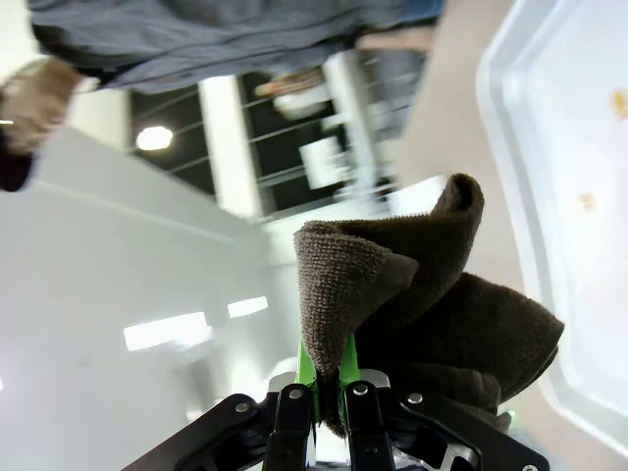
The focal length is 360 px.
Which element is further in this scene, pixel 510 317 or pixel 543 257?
pixel 543 257

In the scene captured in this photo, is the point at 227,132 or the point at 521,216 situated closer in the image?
the point at 521,216

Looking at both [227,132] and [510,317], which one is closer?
[510,317]

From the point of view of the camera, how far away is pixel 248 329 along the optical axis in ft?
15.372

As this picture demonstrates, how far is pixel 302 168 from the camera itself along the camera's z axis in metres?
6.527

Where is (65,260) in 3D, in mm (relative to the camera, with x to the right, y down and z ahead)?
(-1481, 106, 1781)

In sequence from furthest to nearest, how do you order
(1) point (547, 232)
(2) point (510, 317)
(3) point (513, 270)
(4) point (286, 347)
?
(4) point (286, 347), (3) point (513, 270), (1) point (547, 232), (2) point (510, 317)

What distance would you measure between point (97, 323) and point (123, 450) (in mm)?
831

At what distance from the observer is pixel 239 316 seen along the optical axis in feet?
14.743

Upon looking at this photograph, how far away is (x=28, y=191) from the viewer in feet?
5.113

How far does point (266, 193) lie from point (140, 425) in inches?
202.81

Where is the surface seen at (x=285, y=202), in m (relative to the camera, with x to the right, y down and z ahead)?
(-0.524, -0.751, 6.657)

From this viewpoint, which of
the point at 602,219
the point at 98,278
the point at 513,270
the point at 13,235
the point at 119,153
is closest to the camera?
the point at 602,219

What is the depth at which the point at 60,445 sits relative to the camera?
1294mm

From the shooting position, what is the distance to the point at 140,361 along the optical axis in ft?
7.447

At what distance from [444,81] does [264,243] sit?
6.215m

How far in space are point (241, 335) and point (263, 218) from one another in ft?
9.165

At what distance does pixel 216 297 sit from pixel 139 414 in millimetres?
1972

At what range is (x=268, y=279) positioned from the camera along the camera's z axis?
636.8cm

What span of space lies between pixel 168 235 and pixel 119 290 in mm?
1010

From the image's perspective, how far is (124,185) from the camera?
8.468 ft

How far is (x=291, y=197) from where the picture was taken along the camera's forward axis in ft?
21.765

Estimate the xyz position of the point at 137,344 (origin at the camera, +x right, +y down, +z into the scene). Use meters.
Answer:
(-1.262, 0.735, 2.299)
